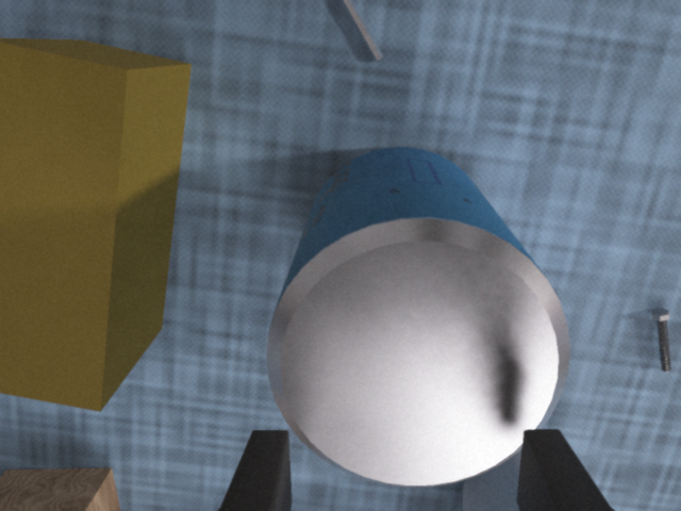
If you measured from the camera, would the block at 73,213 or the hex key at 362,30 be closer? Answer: That would be the block.
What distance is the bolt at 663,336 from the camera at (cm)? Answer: Around 25 centimetres.
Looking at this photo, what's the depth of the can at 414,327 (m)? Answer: Approximately 0.14 metres.
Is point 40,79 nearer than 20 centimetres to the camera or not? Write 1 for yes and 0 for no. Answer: 1
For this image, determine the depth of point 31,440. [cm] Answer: I'd say 29 centimetres.
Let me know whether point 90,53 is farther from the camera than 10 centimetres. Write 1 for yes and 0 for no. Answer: 1
